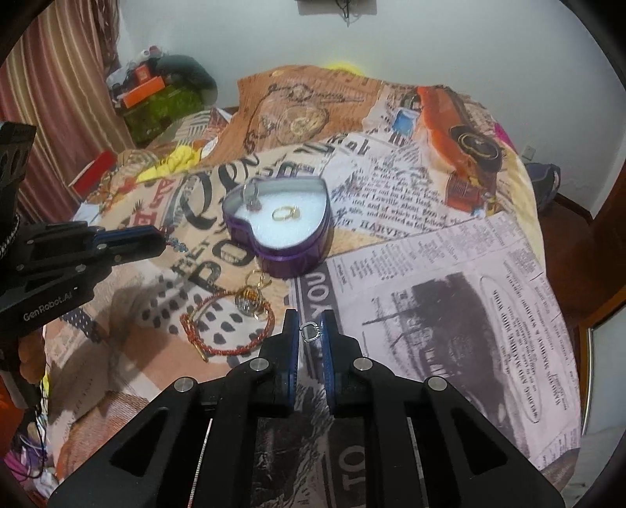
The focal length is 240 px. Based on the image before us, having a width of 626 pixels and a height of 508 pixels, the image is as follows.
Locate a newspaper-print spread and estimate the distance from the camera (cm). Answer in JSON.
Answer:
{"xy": [450, 293], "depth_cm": 16.2}

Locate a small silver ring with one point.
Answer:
(310,332)

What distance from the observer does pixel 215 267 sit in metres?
0.201

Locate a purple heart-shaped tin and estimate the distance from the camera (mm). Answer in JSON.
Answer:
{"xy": [289, 250], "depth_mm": 178}

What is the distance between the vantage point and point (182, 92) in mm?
1182

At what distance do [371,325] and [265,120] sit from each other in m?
0.529

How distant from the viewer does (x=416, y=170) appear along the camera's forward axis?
26.1cm

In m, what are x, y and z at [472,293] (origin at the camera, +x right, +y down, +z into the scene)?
(0.133, 0.028, 0.157)

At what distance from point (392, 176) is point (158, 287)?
0.891 feet

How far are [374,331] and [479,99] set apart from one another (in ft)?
4.737

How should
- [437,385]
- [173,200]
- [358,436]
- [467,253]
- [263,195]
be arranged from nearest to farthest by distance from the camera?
[437,385] → [358,436] → [467,253] → [263,195] → [173,200]

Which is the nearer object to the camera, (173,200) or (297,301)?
(297,301)

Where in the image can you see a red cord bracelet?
(231, 332)

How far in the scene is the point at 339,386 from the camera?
7.1cm

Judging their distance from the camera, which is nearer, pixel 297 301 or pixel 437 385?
pixel 437 385

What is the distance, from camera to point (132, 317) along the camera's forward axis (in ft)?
0.520

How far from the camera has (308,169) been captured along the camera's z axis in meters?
0.277

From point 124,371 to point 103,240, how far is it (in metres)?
0.089

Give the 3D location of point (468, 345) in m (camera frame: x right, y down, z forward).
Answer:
(0.115, 0.061, 0.134)

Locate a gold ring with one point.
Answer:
[285, 213]

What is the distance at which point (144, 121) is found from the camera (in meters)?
1.151

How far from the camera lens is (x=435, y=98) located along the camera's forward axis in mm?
492
